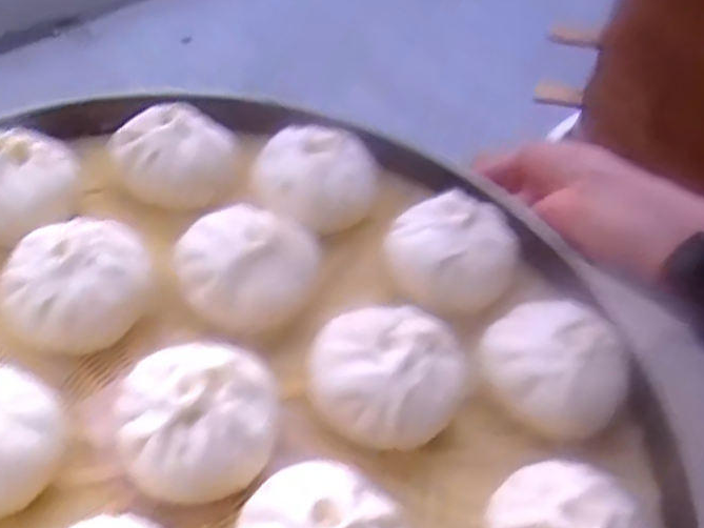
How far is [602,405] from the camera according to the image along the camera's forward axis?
1.249ft

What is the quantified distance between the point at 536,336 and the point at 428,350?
5.9 cm

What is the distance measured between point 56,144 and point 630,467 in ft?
1.24

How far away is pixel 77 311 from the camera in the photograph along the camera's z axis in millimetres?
364

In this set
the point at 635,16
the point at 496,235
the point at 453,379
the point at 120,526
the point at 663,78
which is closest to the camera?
the point at 120,526

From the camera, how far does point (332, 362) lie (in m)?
0.37

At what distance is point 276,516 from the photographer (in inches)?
12.19

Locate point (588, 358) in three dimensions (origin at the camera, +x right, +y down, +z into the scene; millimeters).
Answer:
(119, 48, 384)

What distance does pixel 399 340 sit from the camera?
0.37 m

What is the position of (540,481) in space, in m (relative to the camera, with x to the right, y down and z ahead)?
(0.087, 0.101, 0.350)

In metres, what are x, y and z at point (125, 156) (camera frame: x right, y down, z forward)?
(-0.140, -0.067, 0.445)

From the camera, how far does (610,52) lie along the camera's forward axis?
0.98 meters

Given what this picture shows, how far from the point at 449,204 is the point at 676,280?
0.413 feet

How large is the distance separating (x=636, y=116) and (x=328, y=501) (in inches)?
28.67

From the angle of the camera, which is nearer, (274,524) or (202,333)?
(274,524)

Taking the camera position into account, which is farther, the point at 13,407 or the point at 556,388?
the point at 556,388

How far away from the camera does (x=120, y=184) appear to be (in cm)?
44.9

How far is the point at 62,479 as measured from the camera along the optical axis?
33.7cm

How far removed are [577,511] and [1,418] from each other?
0.837ft

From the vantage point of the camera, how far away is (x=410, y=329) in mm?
381

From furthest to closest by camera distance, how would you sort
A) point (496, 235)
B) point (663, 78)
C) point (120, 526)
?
point (663, 78) > point (496, 235) > point (120, 526)

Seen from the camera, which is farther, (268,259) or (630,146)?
(630,146)

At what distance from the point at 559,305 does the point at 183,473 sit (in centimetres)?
21.6
